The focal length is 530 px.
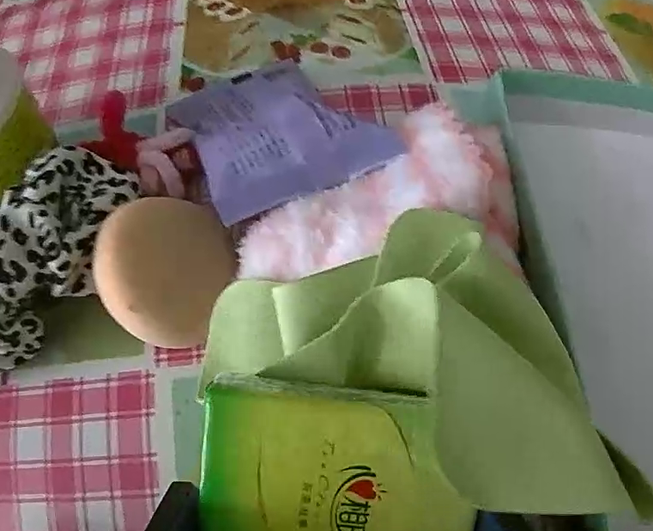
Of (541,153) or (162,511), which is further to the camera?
(541,153)

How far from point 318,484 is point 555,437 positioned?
0.159ft

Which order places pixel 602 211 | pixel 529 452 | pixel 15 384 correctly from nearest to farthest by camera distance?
1. pixel 529 452
2. pixel 15 384
3. pixel 602 211

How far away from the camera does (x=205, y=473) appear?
0.335 feet

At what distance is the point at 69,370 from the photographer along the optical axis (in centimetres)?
16.8

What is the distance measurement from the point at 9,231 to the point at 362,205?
0.361 ft

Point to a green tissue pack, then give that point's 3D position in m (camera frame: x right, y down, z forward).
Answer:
[335,490], at (0.002, 0.046, 0.101)

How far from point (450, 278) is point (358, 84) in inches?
5.48

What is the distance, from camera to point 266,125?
0.569ft

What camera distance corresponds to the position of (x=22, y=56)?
0.245 metres

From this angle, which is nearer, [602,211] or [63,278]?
[63,278]

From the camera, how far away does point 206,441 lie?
4.04 inches

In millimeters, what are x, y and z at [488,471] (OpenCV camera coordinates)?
(29, 35, 84)

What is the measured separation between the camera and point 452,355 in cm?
9.6

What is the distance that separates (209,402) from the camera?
10.3cm

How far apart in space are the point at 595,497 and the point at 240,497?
0.072 metres

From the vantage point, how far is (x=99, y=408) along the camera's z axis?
162 mm

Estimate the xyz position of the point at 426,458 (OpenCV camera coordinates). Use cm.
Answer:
(2.1, 3.9, 10.1)
